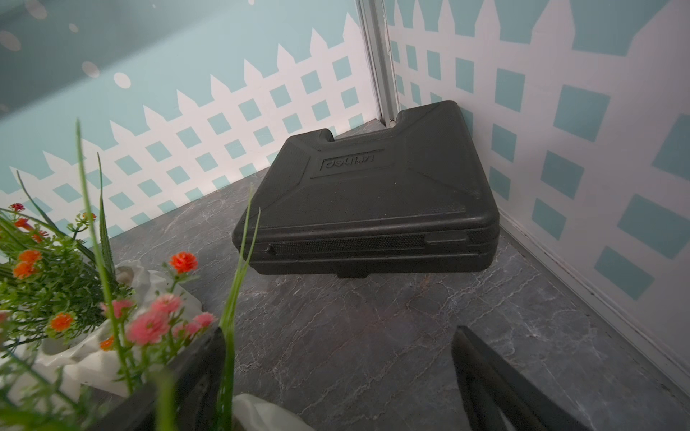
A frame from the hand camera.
> Given the gripper's current pointing direction, how far ahead of the fingertips is the black tool case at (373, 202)?
121 millimeters
> How do I reposition the tool tip sideways and up or down so it's aimed at the black tool case?
right: 27 millimeters and up: 2 millimeters
